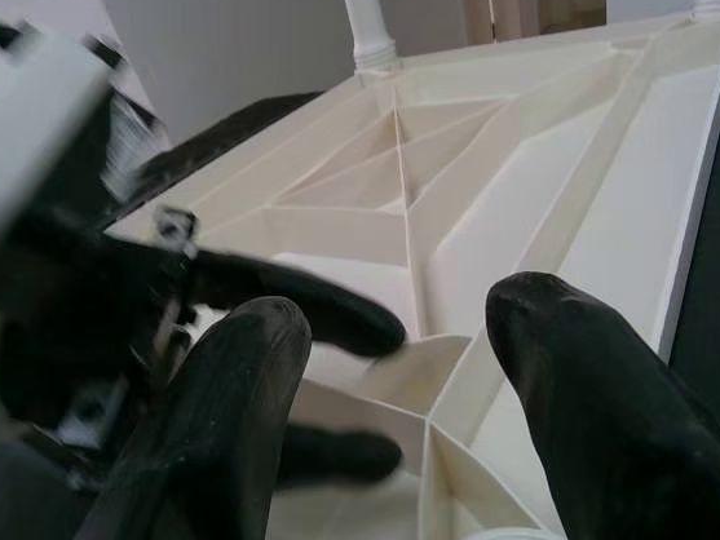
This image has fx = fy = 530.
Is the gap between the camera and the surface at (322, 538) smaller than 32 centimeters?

Yep.

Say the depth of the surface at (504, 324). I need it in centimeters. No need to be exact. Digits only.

9

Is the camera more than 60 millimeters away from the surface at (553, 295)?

Yep.

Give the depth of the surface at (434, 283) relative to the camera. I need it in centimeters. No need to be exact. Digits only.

29

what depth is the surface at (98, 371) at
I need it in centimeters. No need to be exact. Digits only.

13

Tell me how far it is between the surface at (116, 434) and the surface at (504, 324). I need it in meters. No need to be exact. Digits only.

0.10

